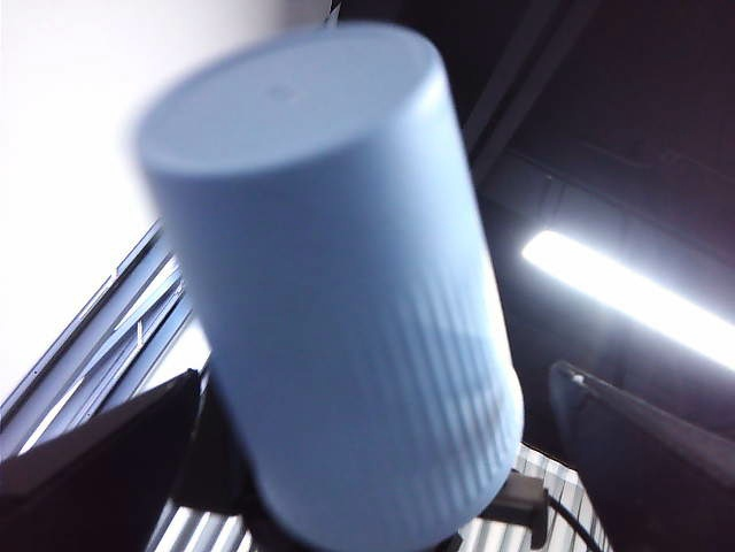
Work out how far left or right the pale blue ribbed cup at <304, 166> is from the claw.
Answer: 0.4in to the left.
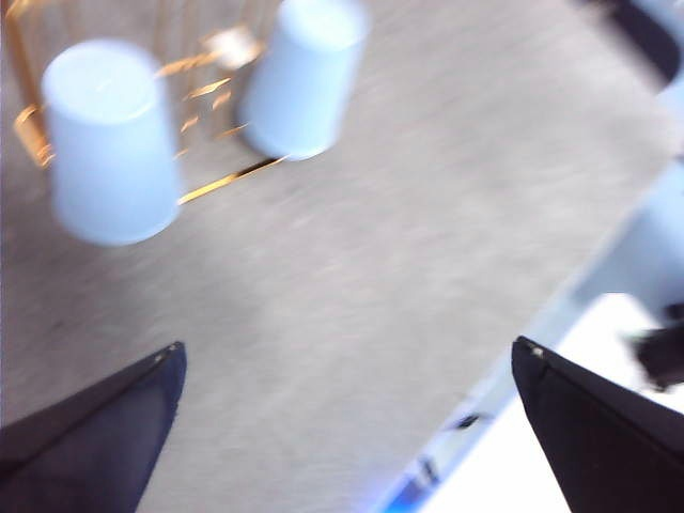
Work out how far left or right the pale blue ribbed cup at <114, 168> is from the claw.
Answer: 5.5in to the left.
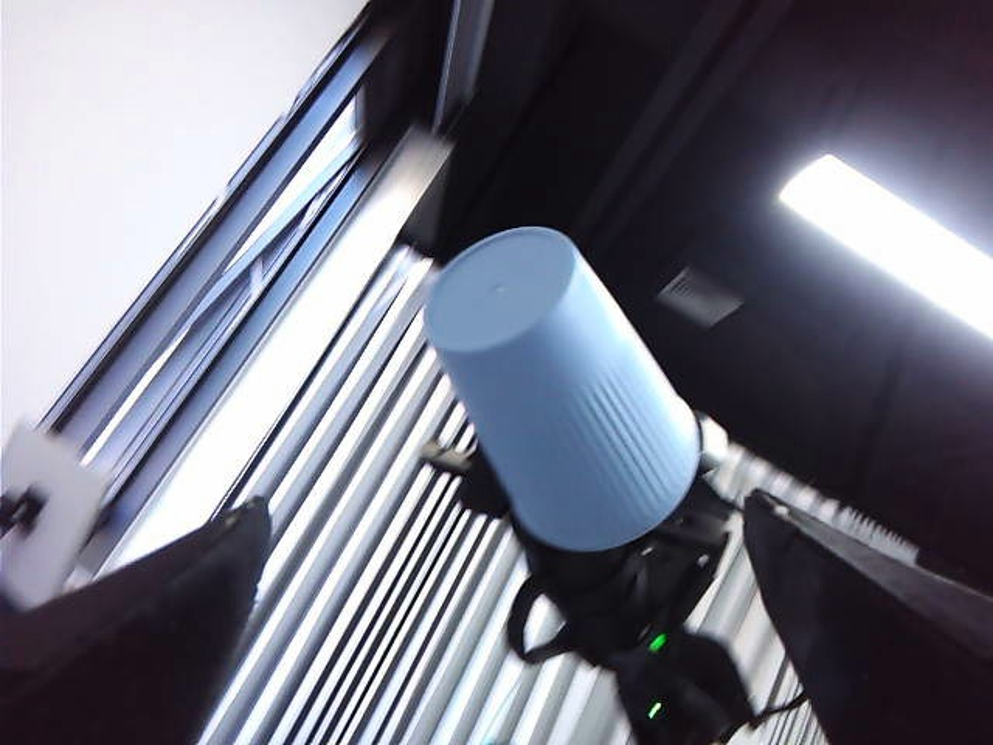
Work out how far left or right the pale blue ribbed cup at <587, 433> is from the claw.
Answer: 1.2in to the right.
